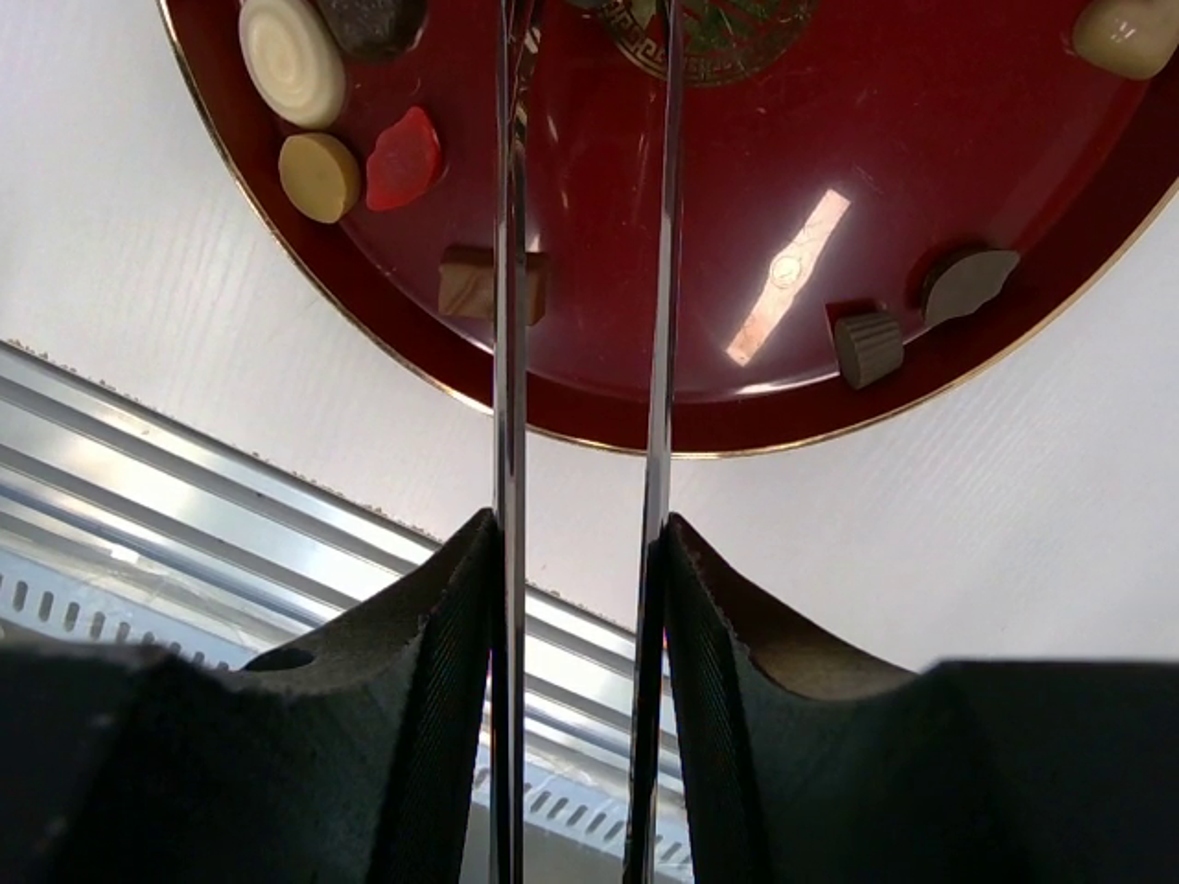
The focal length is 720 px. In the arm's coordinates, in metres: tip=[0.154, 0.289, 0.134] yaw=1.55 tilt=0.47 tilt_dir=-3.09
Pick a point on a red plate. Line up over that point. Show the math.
Red plate: pixel (870, 139)
Going straight down, the gripper lands at: (597, 361)
Offset right in the picture ≈ 0.085 m
Offset up in the picture ≈ 0.075 m
Picture right, in the arm's axes = (cos(yaw), sin(yaw)) = (cos(1.55), sin(1.55)) = (0.021, 1.000)
Picture up, in the arm's axes = (-sin(yaw), cos(yaw)) = (-1.000, 0.021)
Move = offset right × picture right + offset up × picture up = 0.085 × (0.021, 1.000) + 0.075 × (-1.000, 0.021) = (-0.073, 0.087) m
Target = tip + move = (0.154, 0.289) + (-0.073, 0.087) = (0.081, 0.376) m
Distance to move = √((-0.073)² + 0.087²) = 0.114 m
Lined up already (within 0.02 m)? 0.114 ≥ 0.02, so no
